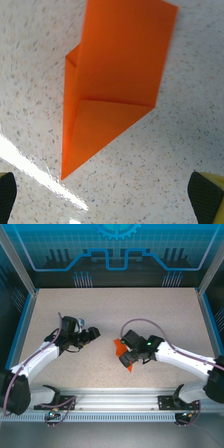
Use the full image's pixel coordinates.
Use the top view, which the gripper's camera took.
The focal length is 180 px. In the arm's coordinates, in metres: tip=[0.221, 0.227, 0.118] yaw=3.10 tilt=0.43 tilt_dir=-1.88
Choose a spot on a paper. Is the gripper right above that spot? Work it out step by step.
Paper: at (112, 79)
Spot straight below the gripper: (90, 141)
Offset right in the image ≈ 0.023 m
Offset up in the image ≈ 0.065 m
Image right, in the arm's axes = (cos(yaw), sin(yaw)) = (cos(3.10), sin(3.10)) = (-0.999, 0.042)
Image up, in the arm's axes = (-sin(yaw), cos(yaw)) = (-0.042, -0.999)
Move = offset right × image right + offset up × image up = 0.023 × (-0.999, 0.042) + 0.065 × (-0.042, -0.999) = (-0.026, -0.064) m
Goal = tip + move = (0.221, 0.227) + (-0.026, -0.064) = (0.195, 0.163) m
Distance to move = √((-0.026)² + (-0.064)²) = 0.069 m
Lined up (within 0.02 m)? 0.069 ≥ 0.02, so no
